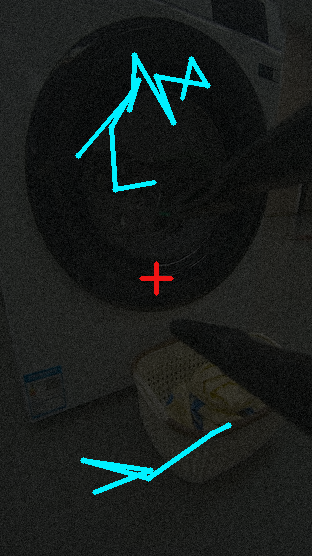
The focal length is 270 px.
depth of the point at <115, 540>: 13.7 in
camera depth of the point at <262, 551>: 13.6 in
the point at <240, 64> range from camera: 19.8 in
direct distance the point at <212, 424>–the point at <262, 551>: 6.7 in
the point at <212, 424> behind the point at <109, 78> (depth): 3.8 in
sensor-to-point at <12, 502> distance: 14.9 in
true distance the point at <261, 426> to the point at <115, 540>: 10.2 in
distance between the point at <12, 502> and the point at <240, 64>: 33.6 in
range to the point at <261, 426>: 16.4 in
